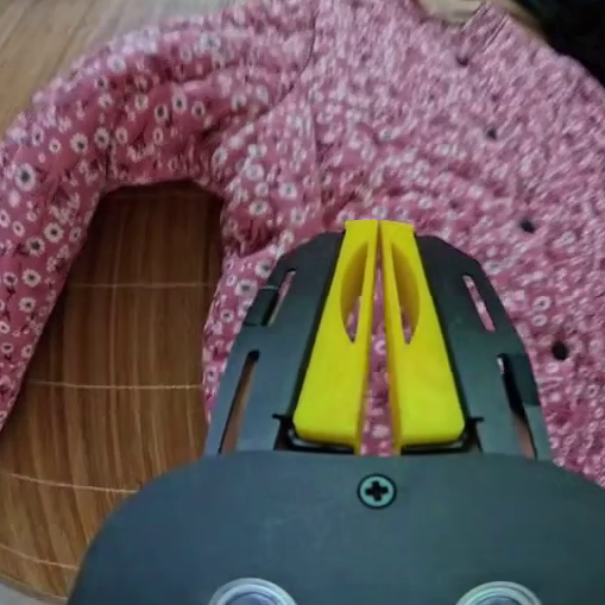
### Point to the woven bamboo mat, then give the depth in inches.
(x=111, y=351), 8.6 inches

